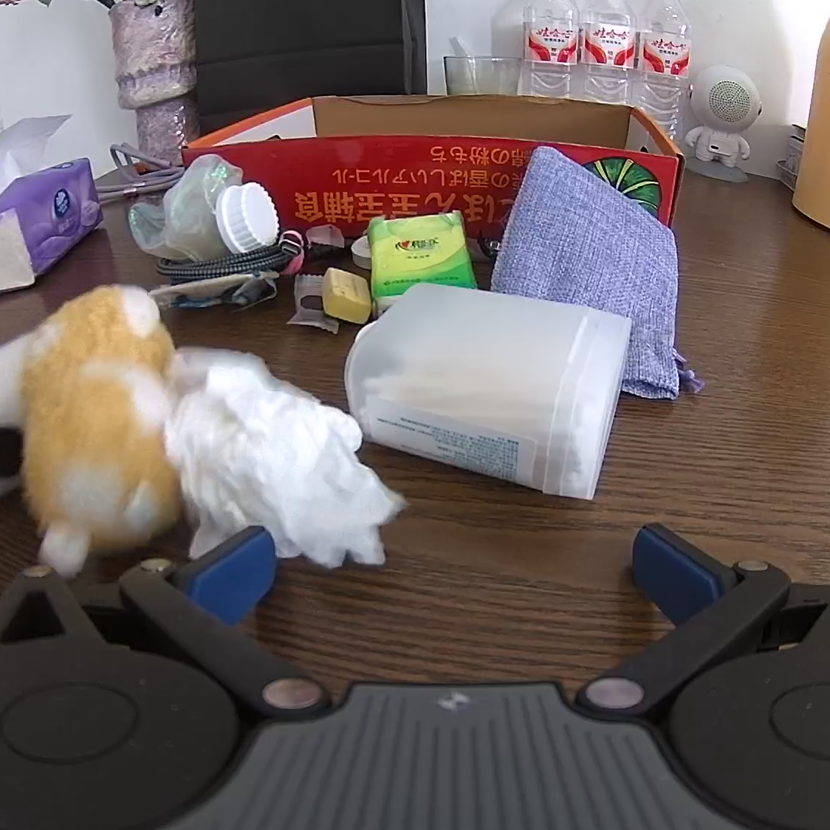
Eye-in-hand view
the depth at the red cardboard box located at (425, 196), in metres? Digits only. 0.319
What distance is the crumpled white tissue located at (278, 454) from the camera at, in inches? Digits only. 4.9
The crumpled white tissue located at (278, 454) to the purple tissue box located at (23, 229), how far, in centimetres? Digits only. 35.9
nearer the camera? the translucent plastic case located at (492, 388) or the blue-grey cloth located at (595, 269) translucent plastic case
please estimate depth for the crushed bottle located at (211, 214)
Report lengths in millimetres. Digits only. 254
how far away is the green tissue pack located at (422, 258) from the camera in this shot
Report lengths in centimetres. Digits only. 26.2
